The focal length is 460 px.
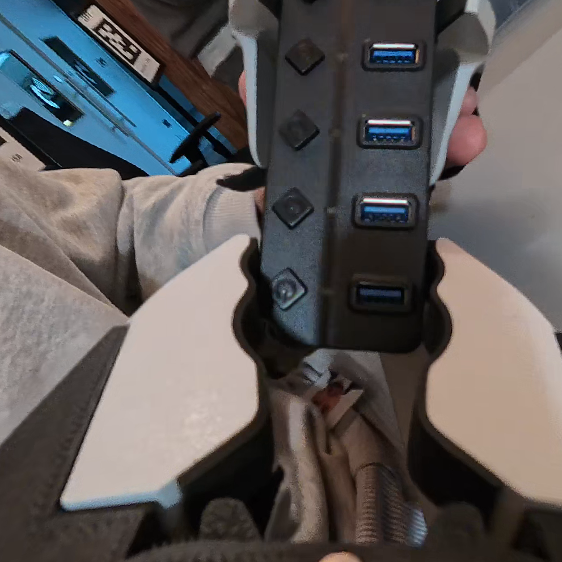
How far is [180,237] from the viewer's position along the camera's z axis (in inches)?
13.99

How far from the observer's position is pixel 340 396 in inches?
14.00

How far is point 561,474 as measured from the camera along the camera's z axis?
0.204 ft

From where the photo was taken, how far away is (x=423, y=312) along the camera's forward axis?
0.112 metres

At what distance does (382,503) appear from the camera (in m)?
0.260

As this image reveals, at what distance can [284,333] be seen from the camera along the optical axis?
11.9cm

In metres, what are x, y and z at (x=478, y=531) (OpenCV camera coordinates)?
(0.026, 0.032, 0.057)

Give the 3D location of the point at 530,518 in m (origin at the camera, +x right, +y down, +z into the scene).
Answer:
(0.034, 0.032, 0.059)

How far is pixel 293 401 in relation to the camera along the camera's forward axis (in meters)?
0.334

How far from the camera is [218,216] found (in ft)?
1.098

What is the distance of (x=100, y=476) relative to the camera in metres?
0.070
